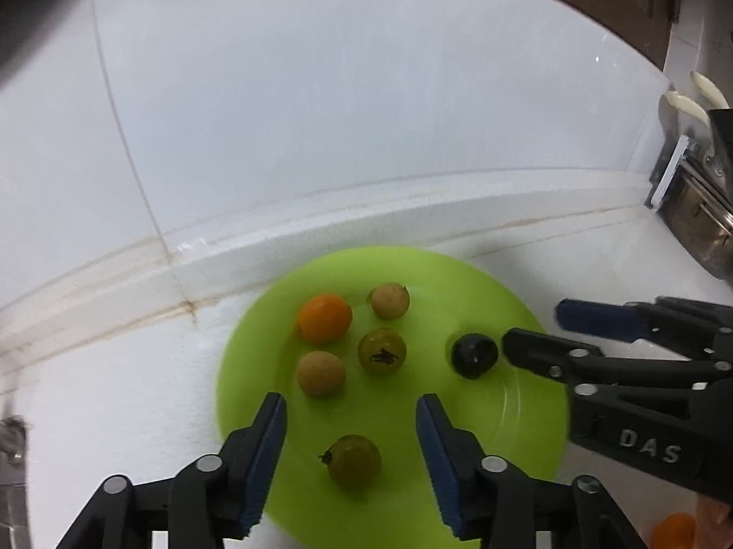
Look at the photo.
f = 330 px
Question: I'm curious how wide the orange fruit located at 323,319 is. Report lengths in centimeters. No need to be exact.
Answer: Best guess: 4 centimeters.

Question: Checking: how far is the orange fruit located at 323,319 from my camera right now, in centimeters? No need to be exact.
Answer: 20 centimeters, roughly.

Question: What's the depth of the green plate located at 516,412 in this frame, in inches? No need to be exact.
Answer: 7 inches or so.

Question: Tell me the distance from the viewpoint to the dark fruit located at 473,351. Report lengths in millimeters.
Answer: The camera is 191 millimeters from the dark fruit located at 473,351.

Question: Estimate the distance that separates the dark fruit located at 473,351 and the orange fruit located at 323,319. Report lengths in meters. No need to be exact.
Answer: They're about 0.09 meters apart.

